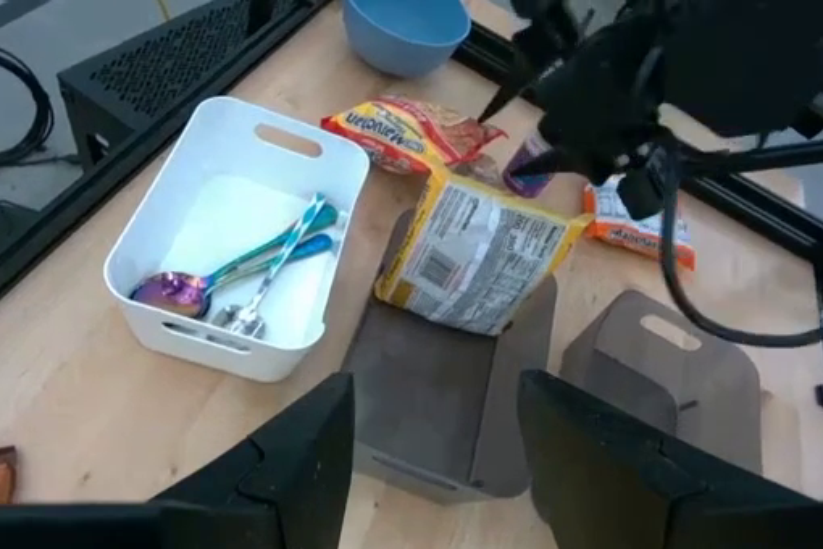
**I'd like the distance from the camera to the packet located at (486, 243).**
37.9 centimeters

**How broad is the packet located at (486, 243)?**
11.1 centimeters

